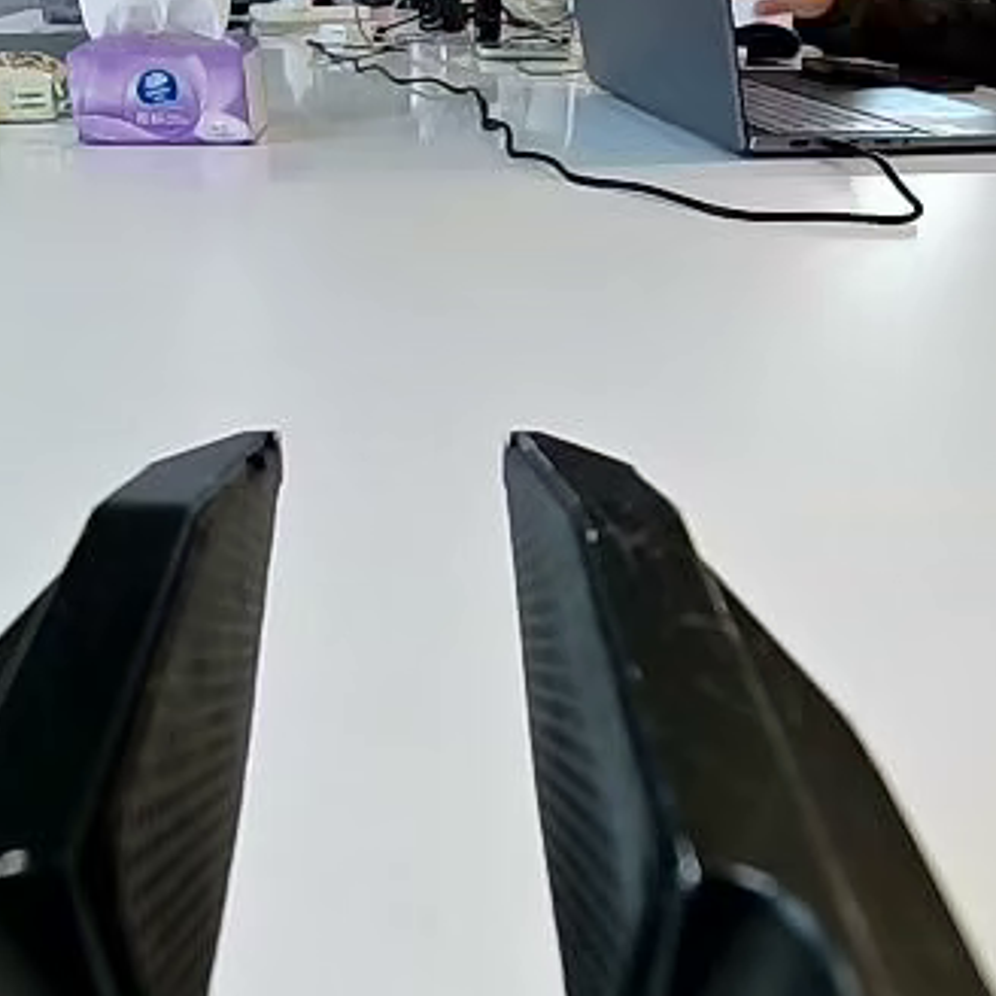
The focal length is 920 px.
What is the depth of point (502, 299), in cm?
37.5
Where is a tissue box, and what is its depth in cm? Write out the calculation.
Position in the image: (141, 86)
Edge pixels: (71, 89), (256, 89)
Span in pixels = 256 - 71 = 185 px
Physical span: about 12.0 cm
Depth = focal length * physical span / span in pixels = 920 * 12.0 / 185 = 59.7 cm
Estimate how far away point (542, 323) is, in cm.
35.3
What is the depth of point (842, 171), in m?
0.567
